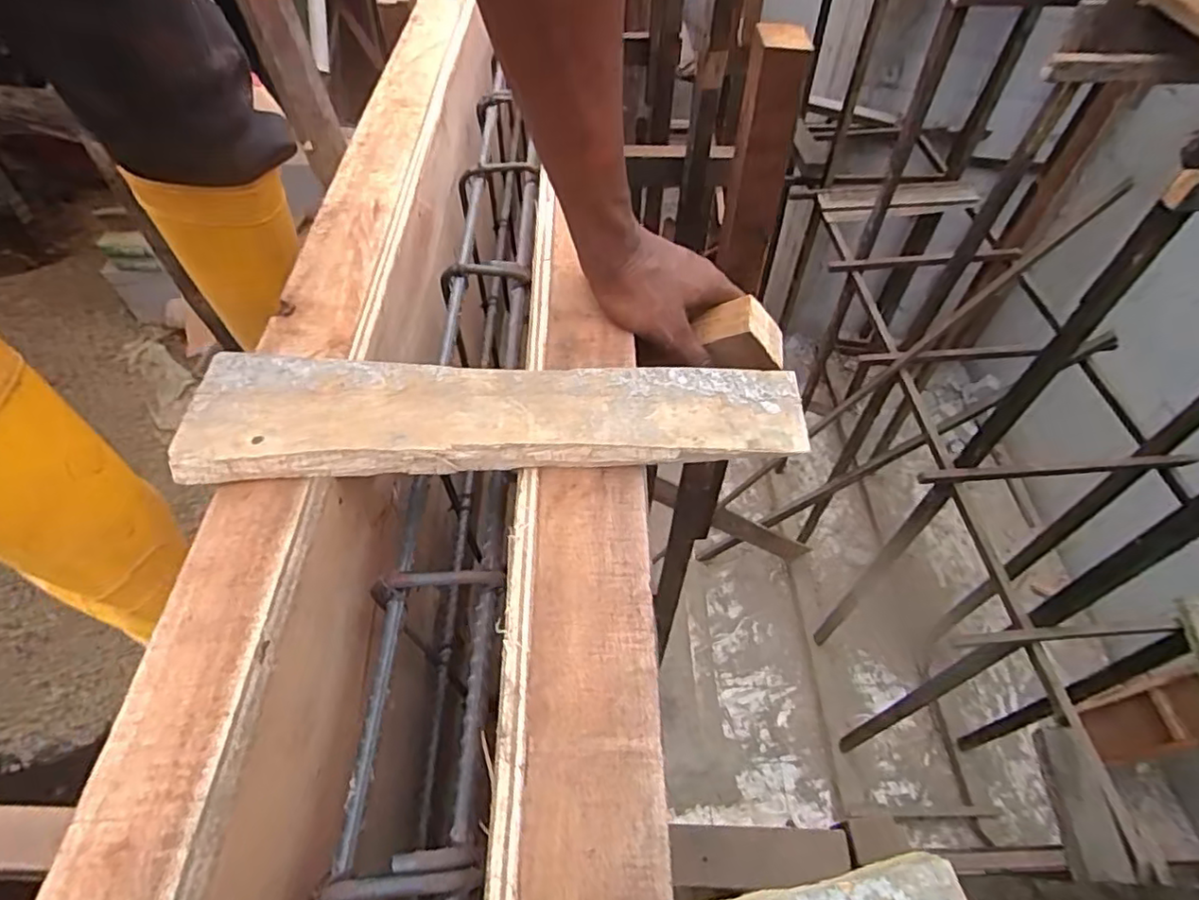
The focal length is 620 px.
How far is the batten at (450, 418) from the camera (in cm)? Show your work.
Opposite edges: (184, 418), (804, 418)
Actual size ≈ 35.8 cm
Size in pixels = 804 - 184 = 620 px
Distance from the camera = focal length · actual size / size in pixels = 620 · 35.8 / 620 = 35.8 cm
